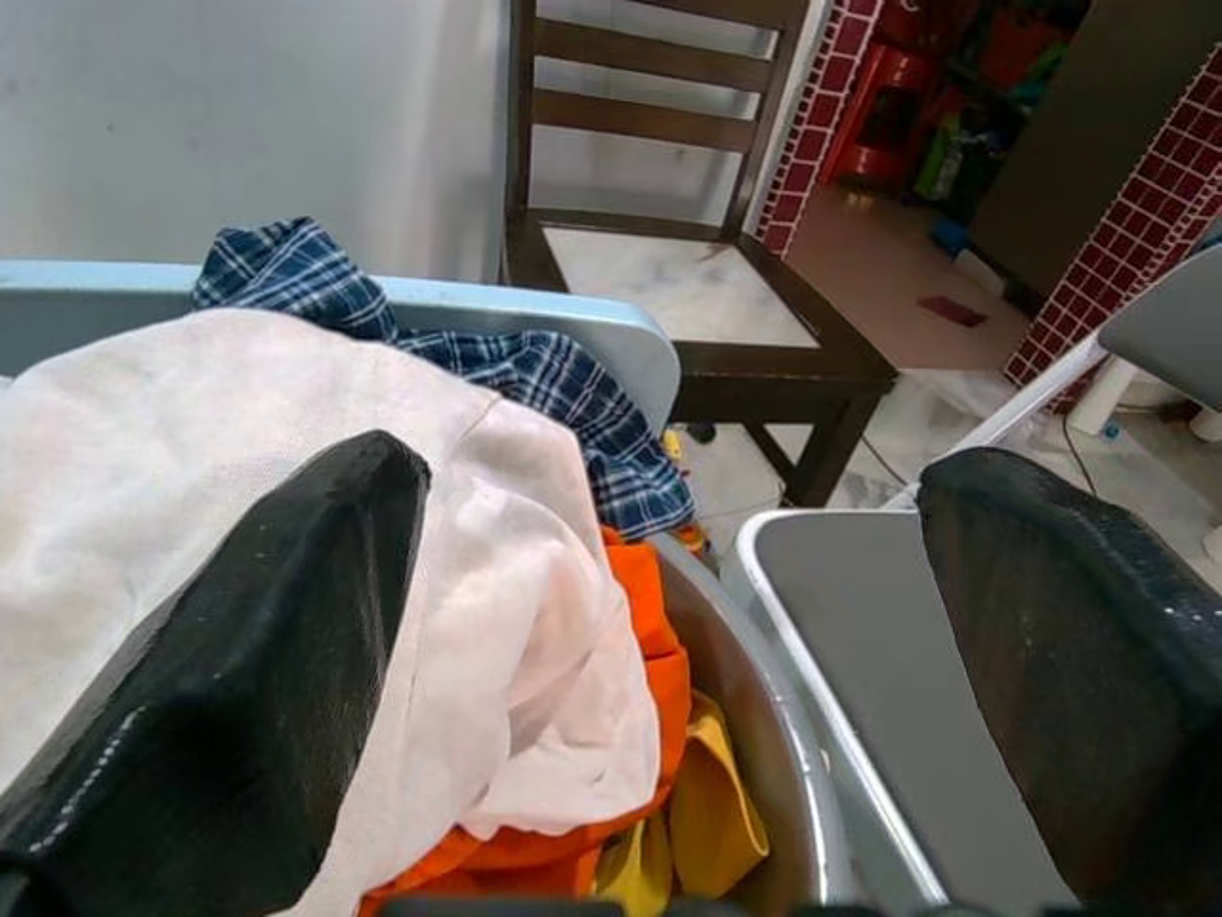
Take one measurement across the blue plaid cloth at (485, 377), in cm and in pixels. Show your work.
Physical span ≈ 23.4 cm
Opposite edges: (217, 235), (684, 484)
Span in the image = √((684 - 217)² + (484 - 235)²) = 529 px
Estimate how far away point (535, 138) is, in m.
1.052
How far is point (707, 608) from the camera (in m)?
0.333
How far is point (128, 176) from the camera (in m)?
0.941
